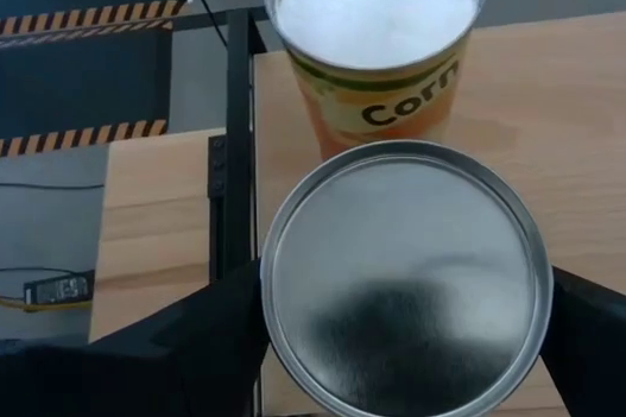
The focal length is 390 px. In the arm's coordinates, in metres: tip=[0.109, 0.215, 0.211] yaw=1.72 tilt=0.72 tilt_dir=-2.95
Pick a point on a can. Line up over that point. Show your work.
Can: pixel (405, 279)
Spot straight below the gripper: (405, 278)
Offset right in the image ≈ -0.002 m
Offset up in the image ≈ -0.004 m
Image right, in the arm's axes = (cos(yaw), sin(yaw)) = (cos(1.72), sin(1.72)) = (-0.149, 0.989)
Image up, in the arm's axes = (-sin(yaw), cos(yaw)) = (-0.989, -0.149)
Move = offset right × image right + offset up × image up = -0.002 × (-0.149, 0.989) + (-0.004) × (-0.989, -0.149) = (0.004, -0.001) m
New position = tip + move = (0.109, 0.215) + (0.004, -0.001) = (0.113, 0.214) m
Length of the move = √(0.004² + (-0.001)²) = 0.004 m
Lined up before moving (within 0.02 m)? 0.004 < 0.02, so yes
